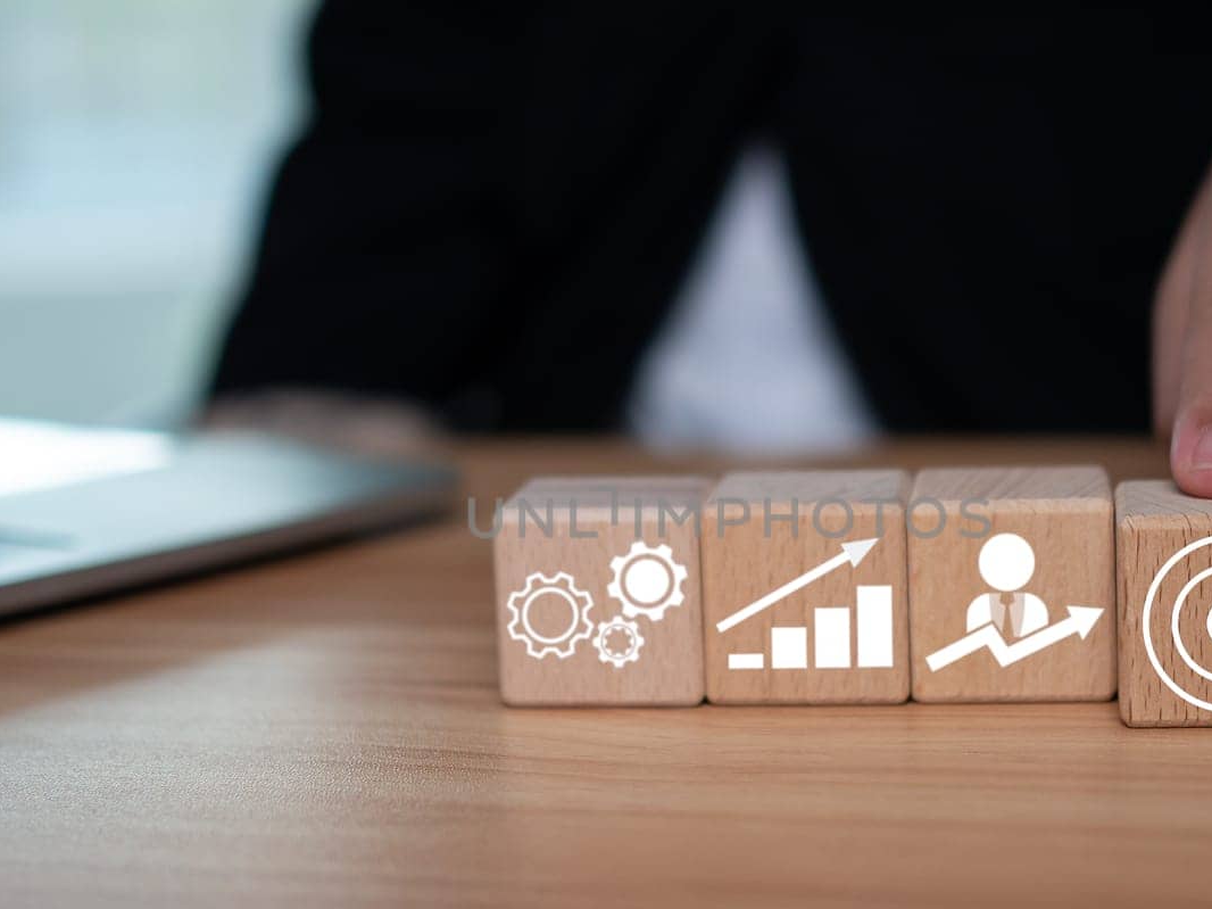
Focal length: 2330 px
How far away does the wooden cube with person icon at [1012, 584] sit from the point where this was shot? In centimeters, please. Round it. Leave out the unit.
35
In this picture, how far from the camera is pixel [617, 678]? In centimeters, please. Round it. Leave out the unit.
35
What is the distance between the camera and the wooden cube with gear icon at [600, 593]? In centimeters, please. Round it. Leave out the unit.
35
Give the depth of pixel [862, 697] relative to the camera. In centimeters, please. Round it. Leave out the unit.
35
